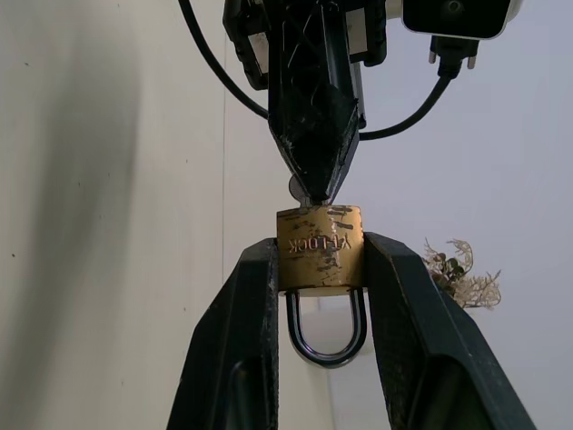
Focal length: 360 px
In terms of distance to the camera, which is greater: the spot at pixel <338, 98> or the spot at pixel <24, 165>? spot at pixel <24, 165>
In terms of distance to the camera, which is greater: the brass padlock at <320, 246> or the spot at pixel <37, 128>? spot at pixel <37, 128>
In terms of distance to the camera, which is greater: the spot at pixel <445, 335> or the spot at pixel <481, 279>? spot at pixel <481, 279>
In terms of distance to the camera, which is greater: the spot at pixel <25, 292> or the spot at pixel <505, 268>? spot at pixel <505, 268>
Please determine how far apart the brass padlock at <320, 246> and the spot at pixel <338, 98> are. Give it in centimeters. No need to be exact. 4
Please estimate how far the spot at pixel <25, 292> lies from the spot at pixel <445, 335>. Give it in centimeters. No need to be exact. 16
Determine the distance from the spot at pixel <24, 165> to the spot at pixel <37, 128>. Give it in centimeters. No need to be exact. 2
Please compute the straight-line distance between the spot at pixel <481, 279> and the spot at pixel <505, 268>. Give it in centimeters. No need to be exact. 4
